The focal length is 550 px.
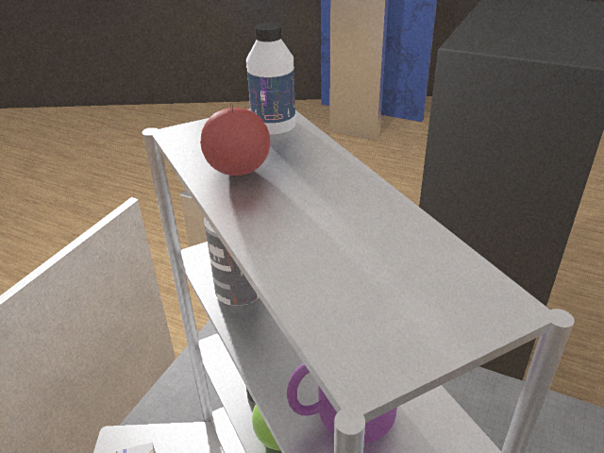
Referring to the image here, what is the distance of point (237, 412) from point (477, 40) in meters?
1.060

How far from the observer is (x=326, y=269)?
0.471 meters

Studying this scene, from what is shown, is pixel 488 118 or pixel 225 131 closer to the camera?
pixel 225 131

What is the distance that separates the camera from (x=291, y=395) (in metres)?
0.521

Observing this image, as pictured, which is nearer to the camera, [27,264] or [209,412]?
[209,412]

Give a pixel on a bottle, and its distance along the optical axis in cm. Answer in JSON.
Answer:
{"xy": [272, 79], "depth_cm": 64.0}

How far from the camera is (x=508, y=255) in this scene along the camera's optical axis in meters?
1.546

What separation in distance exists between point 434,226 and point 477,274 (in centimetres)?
7.3

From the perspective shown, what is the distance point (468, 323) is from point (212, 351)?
1.890 feet

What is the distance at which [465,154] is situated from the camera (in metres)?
1.439

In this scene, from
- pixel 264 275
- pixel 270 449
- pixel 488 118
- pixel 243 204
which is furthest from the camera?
pixel 488 118

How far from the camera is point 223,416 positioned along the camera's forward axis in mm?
1031

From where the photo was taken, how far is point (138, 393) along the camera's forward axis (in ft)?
5.084

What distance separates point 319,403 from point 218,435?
51.7cm

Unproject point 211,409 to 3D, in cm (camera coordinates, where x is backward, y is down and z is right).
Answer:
(-102.6, 33.9, -16.7)

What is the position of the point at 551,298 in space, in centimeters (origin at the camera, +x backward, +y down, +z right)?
(-231.6, 30.3, 104.6)

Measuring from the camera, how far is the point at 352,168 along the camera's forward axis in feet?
1.996

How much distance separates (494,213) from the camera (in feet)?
4.903
